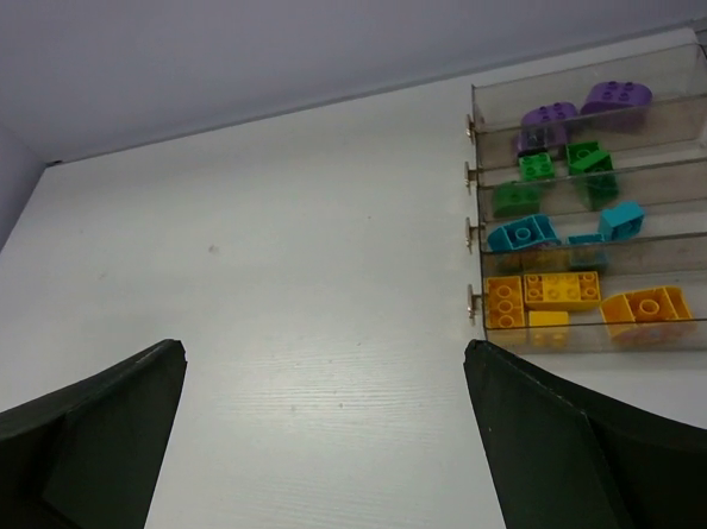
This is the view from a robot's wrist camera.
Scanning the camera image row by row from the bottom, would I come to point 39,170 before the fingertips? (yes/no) No
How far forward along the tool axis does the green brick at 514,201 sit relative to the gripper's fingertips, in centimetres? 29.8 centimeters
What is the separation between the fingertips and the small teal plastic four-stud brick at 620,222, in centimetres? 40.2 centimeters
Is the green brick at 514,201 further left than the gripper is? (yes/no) No
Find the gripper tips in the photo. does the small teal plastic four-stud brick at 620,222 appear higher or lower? Higher
